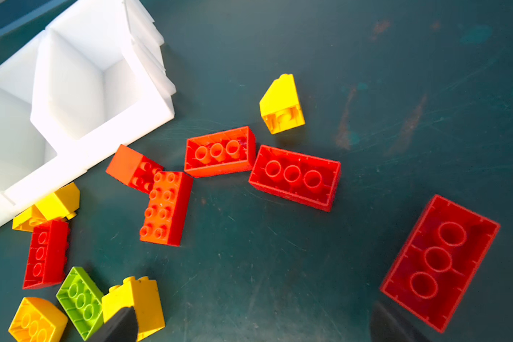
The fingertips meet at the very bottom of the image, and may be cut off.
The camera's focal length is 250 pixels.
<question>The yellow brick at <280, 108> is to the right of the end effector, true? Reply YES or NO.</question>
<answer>YES</answer>
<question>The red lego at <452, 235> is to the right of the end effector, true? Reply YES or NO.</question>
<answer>YES</answer>
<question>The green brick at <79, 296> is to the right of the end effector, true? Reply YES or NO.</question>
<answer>NO</answer>
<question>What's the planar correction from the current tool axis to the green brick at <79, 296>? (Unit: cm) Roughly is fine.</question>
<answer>Move the gripper 16 centimetres left and 12 centimetres down.</answer>
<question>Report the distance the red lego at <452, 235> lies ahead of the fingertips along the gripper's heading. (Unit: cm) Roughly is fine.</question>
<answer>Roughly 5 centimetres ahead of the tips.</answer>
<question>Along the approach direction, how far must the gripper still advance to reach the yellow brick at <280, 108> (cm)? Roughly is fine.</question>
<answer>Around 14 centimetres forward.</answer>
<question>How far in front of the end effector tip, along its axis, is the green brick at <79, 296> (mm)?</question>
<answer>108 millimetres forward.</answer>
